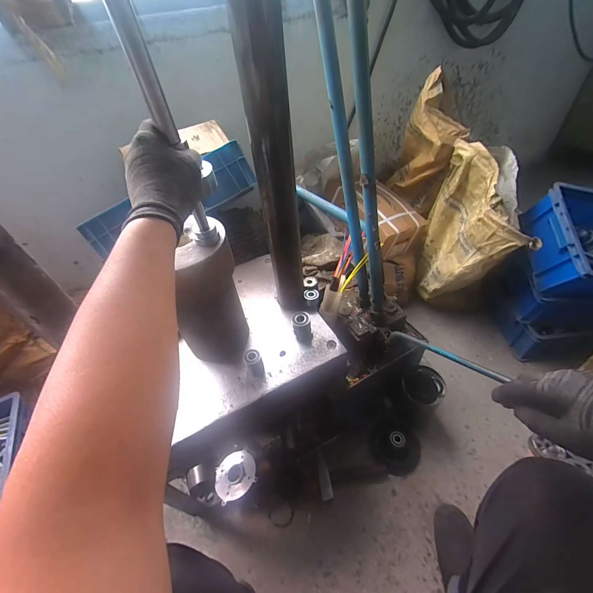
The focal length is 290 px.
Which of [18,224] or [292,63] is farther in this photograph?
[292,63]

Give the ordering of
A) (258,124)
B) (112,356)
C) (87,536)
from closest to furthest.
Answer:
(87,536) → (112,356) → (258,124)

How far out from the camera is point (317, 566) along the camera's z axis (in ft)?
2.372

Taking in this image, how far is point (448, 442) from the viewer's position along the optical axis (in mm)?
896

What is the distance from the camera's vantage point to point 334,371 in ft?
2.811

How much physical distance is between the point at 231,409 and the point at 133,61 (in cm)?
51.1

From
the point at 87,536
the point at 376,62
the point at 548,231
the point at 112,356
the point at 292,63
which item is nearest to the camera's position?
the point at 87,536

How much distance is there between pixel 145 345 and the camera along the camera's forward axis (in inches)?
8.88

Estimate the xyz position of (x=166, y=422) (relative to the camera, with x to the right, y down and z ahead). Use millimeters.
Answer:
(-103, 99, 233)

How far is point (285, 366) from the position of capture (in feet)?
1.959

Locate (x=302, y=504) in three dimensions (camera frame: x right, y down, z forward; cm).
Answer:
(1.5, 56.5, 80.0)

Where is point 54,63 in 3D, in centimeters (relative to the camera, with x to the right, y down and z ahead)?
(-53.5, -51.5, 64.7)

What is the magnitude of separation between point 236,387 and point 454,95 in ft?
5.423

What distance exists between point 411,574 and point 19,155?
142.8 centimetres

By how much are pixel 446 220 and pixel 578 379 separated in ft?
2.735

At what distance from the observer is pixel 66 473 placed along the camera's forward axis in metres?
0.163

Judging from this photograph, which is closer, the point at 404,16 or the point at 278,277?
the point at 278,277

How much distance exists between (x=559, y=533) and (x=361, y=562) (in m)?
0.547

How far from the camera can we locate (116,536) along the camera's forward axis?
164mm

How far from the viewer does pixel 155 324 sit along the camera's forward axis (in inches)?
9.55

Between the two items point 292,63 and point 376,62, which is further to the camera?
point 376,62

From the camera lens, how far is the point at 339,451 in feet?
2.780

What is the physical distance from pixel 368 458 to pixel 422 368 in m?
0.304
